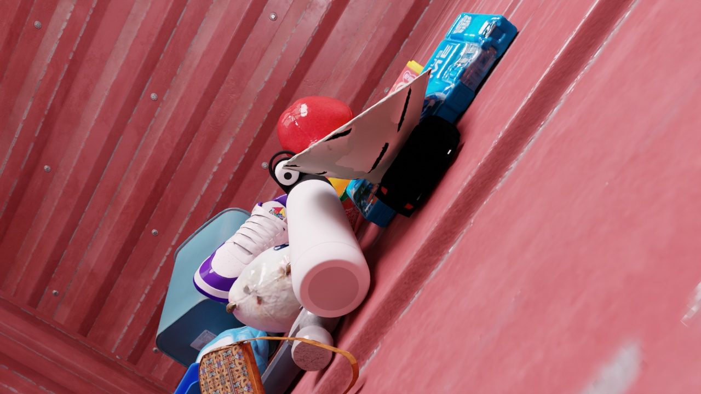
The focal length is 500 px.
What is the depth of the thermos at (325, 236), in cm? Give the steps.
Edge pixels: (288, 158), (320, 316)
Actual size across the line of sight ≈ 16.9 cm
Size in the image = √((320 − 288)² + (316 − 158)²) = 161 px
Distance = focal length × actual size ÷ size in the image = 500 × 16.9 ÷ 161 = 52.5 cm
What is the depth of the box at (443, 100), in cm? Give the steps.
Edge pixels: (497, 14), (362, 216)
Actual size across the line of sight ≈ 28.4 cm
Size in the image = √((497 − 362)² + (216 − 14)²) = 243 px
Distance = focal length × actual size ÷ size in the image = 500 × 28.4 ÷ 243 = 58.4 cm
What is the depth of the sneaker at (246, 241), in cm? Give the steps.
Edge pixels: (287, 195), (198, 291)
Actual size across the line of sight ≈ 20.2 cm
Size in the image = √((287 − 198)² + (291 − 195)²) = 131 px
Distance = focal length × actual size ÷ size in the image = 500 × 20.2 ÷ 131 = 77.1 cm
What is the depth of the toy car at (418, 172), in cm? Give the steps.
Edge pixels: (449, 121), (392, 209)
Actual size across the line of sight ≈ 9.4 cm
Size in the image = √((449 − 392)² + (209 − 121)²) = 105 px
Distance = focal length × actual size ÷ size in the image = 500 × 9.4 ÷ 105 = 44.8 cm
